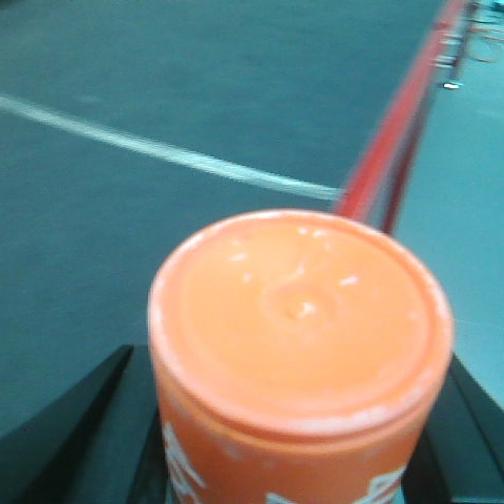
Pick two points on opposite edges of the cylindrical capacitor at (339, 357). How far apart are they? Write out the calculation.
Physical size ≈ 4.8 cm
Opposite edges: (151, 357), (450, 357)
Size in the image = 450 − 151 = 299 px
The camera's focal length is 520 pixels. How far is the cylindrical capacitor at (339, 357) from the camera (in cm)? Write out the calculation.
Distance from the camera = focal length × physical size / size in the image = 520 × 4.8 / 299 = 8.3 cm
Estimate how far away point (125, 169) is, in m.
0.718
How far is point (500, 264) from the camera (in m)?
1.653
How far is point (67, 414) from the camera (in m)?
0.089
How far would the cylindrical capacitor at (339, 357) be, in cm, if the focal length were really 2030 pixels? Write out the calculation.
Distance from the camera = focal length × physical size / size in the image = 2030 × 4.8 / 299 = 32.6 cm
